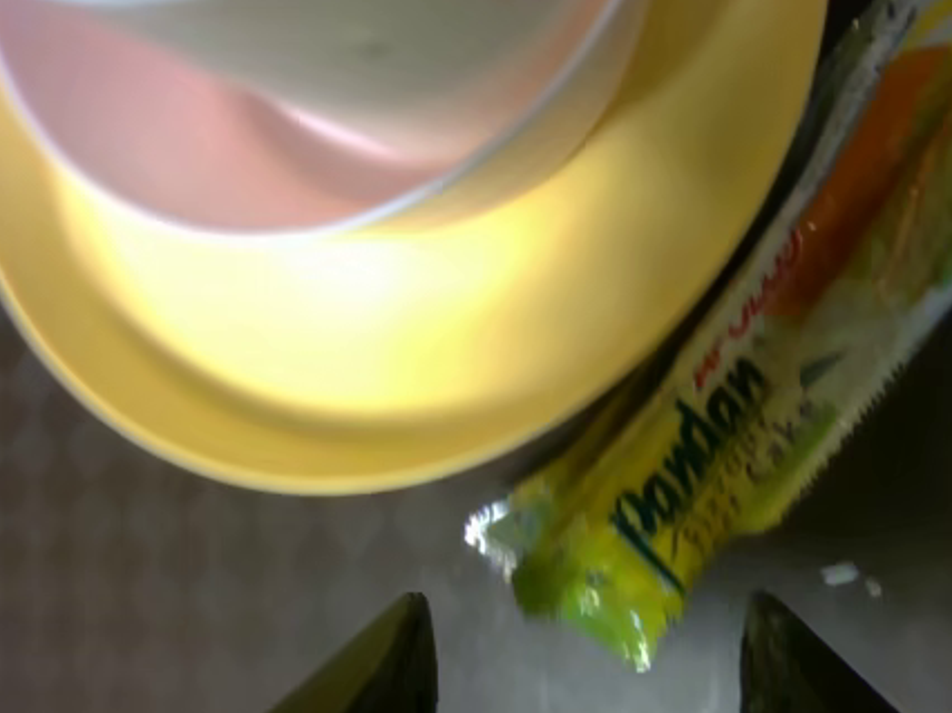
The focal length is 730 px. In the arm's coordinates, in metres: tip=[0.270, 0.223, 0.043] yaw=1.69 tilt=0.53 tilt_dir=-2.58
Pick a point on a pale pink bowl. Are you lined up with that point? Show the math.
Pale pink bowl: pixel (97, 86)
Going straight down, the gripper lands at: (633, 592)
Offset right in the image ≈ -0.087 m
Offset up in the image ≈ 0.089 m
Image right, in the arm's axes = (cos(yaw), sin(yaw)) = (cos(1.69), sin(1.69)) = (-0.119, 0.993)
Image up, in the arm's axes = (-sin(yaw), cos(yaw)) = (-0.993, -0.119)
Move = offset right · image right + offset up · image up = -0.087 · (-0.119, 0.993) + 0.089 · (-0.993, -0.119) = (-0.078, -0.097) m
New position = tip + move = (0.270, 0.223) + (-0.078, -0.097) = (0.192, 0.126) m
Length of the move = √((-0.078)² + (-0.097)²) = 0.124 m
Lined up (within 0.02 m)? 0.124 ≥ 0.02, so no
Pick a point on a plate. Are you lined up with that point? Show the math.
Plate: pixel (329, 363)
Going straight down, the gripper lands at: (633, 592)
Offset right in the image ≈ -0.069 m
Offset up in the image ≈ 0.045 m
Image right, in the arm's axes = (cos(yaw), sin(yaw)) = (cos(1.69), sin(1.69)) = (-0.119, 0.993)
Image up, in the arm's axes = (-sin(yaw), cos(yaw)) = (-0.993, -0.119)
Move = offset right · image right + offset up · image up = -0.069 · (-0.119, 0.993) + 0.045 · (-0.993, -0.119) = (-0.036, -0.074) m
New position = tip + move = (0.270, 0.223) + (-0.036, -0.074) = (0.234, 0.149) m
Length of the move = √((-0.036)² + (-0.074)²) = 0.082 m
Lined up (within 0.02 m)? 0.082 ≥ 0.02, so no
